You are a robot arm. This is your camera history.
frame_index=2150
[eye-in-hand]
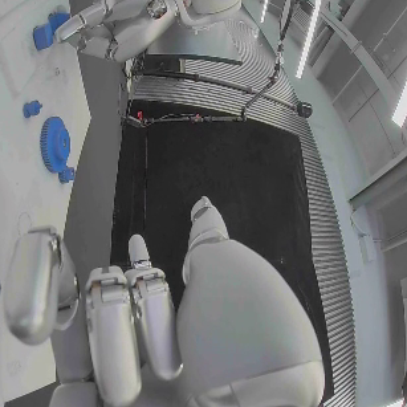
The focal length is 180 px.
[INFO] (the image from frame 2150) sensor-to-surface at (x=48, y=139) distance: 17.2 centimeters
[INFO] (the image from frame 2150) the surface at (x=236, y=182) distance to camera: 112.3 centimeters
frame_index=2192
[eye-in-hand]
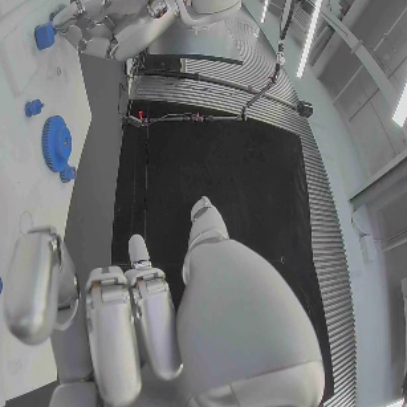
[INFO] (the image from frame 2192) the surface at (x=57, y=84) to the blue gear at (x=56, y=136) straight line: 6.8 centimeters
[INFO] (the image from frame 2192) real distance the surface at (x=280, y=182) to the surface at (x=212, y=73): 95.9 centimeters
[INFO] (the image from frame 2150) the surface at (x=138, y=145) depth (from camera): 99.8 centimeters
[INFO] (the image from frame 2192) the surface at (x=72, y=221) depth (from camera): 27.3 centimeters
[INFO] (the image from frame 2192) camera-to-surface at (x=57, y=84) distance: 18.7 centimeters
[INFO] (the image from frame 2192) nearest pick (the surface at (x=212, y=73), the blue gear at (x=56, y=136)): the blue gear at (x=56, y=136)
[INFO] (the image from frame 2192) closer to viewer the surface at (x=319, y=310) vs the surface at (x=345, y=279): the surface at (x=319, y=310)
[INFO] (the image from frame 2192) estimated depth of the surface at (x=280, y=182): 124.9 centimeters
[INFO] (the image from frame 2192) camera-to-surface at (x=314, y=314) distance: 102.5 centimeters
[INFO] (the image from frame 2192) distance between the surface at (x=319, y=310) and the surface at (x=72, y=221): 145.6 centimeters
